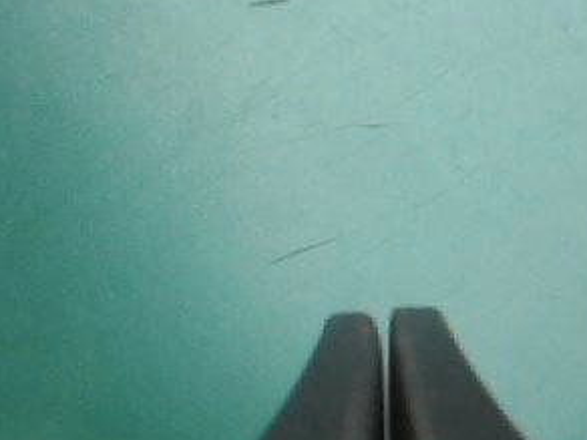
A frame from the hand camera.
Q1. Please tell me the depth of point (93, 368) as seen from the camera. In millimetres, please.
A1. 228

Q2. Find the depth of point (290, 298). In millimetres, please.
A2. 230

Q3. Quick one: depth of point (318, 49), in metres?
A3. 0.244

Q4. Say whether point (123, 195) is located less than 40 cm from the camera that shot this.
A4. Yes

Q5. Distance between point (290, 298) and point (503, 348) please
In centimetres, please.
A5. 5.0

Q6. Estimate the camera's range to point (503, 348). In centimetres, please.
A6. 22.6

